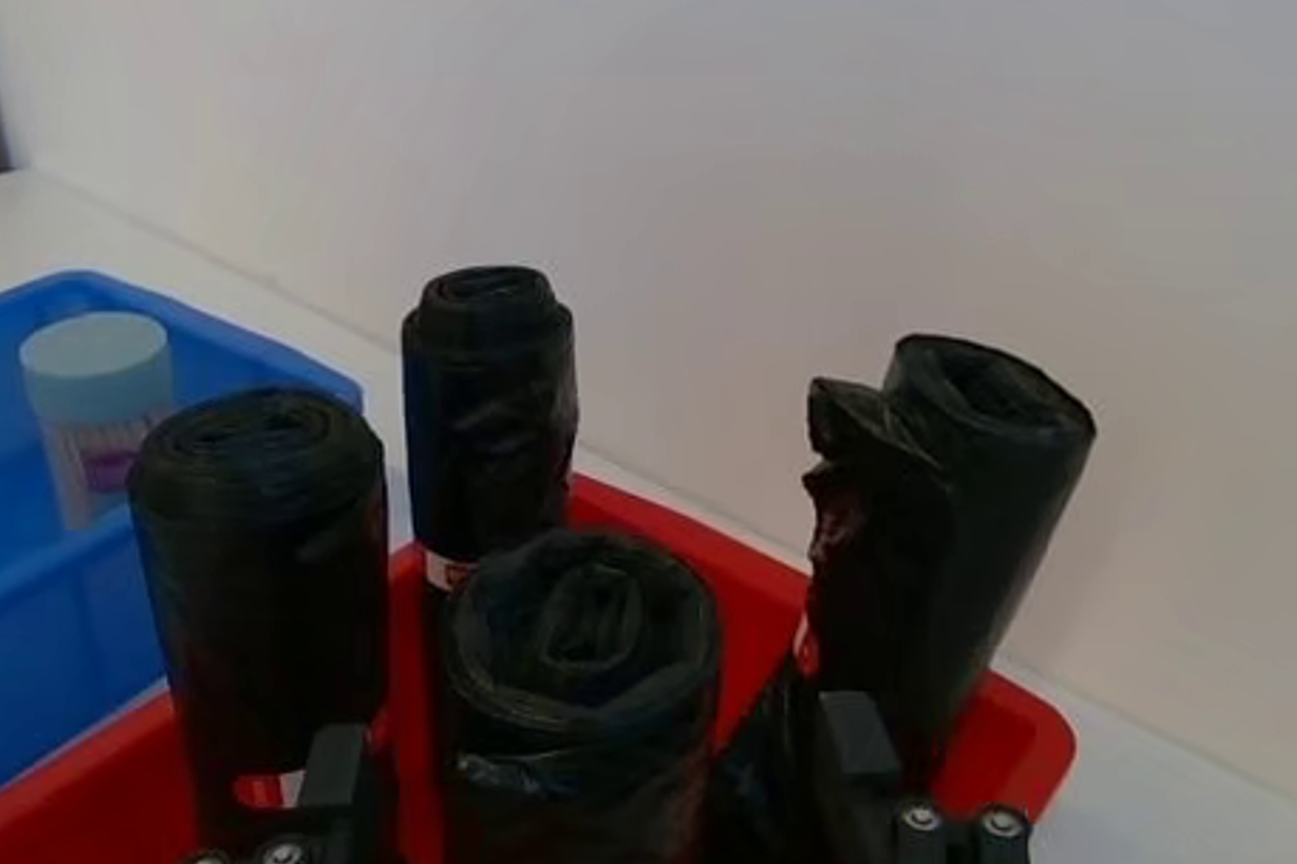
Is the width of the pale blue lid at (94, 366) above 4 inches? Reply YES or NO. -> NO.
What distance separates the pale blue lid at (94, 366) from the camera? -> 15.1 inches.
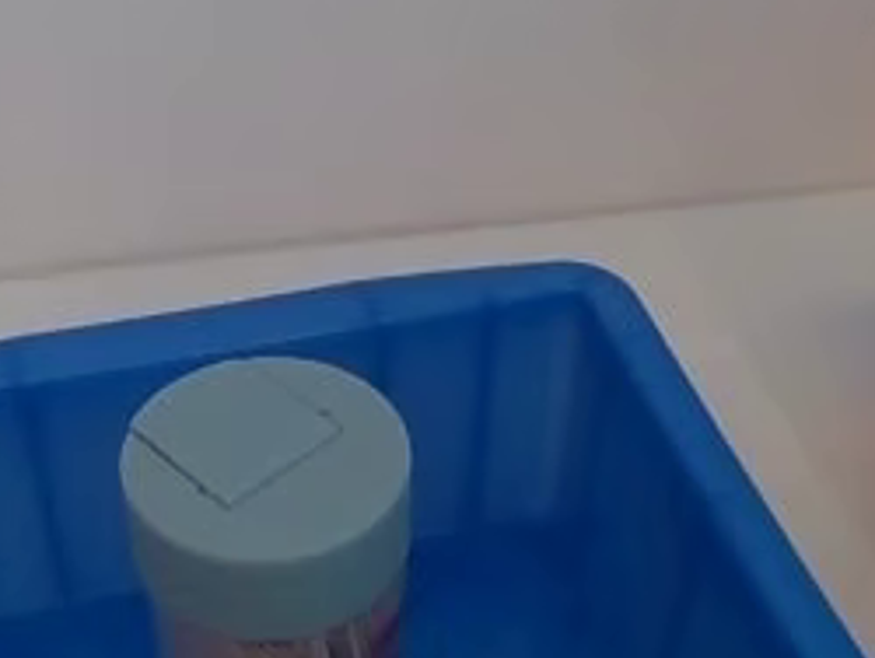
What distance separates the pale blue lid at (267, 467) from the camera? -> 8.5 inches.
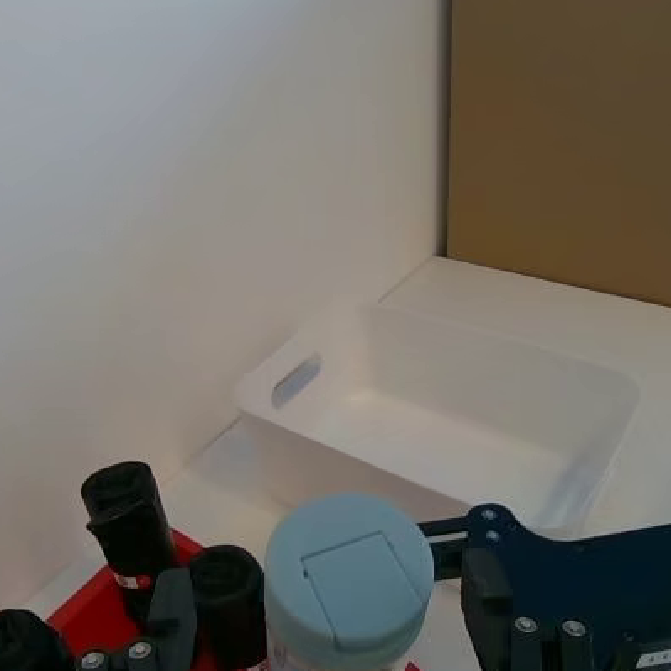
What distance separates the pale blue lid at (348, 565) from the camera? -> 7.3 inches.
